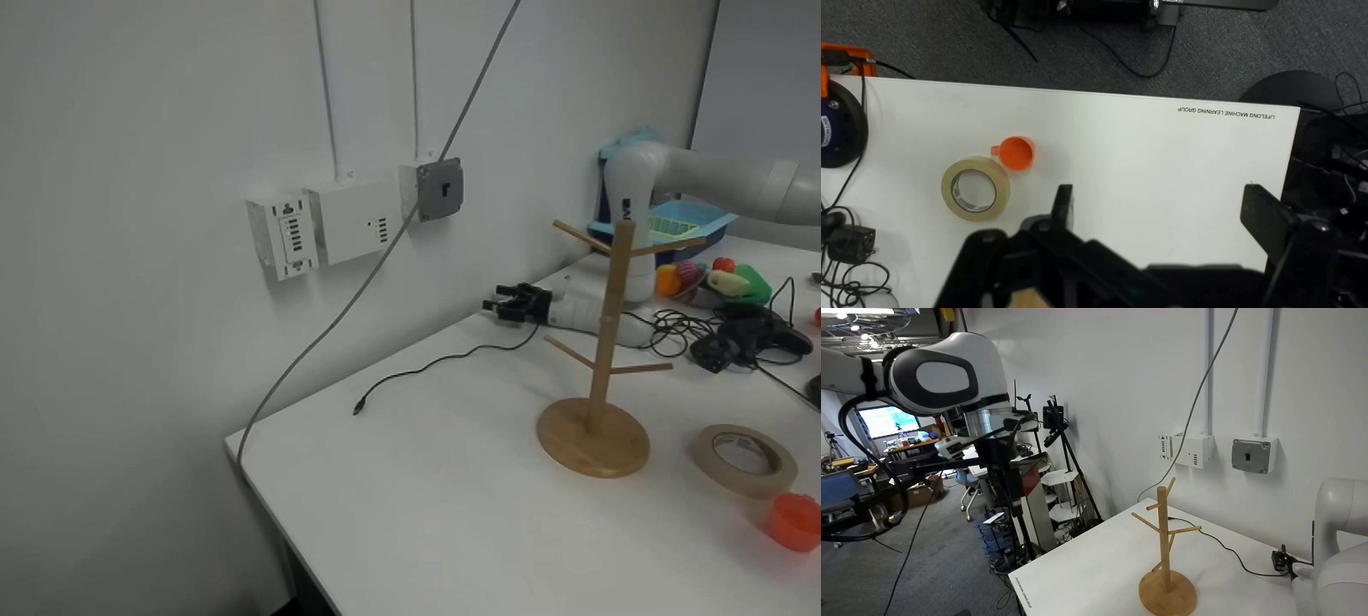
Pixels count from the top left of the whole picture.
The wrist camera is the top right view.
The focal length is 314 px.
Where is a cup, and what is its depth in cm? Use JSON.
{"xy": [1016, 154], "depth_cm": 53.6}
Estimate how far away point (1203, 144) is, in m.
0.533
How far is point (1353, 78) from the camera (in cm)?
122.0
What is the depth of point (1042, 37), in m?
1.232
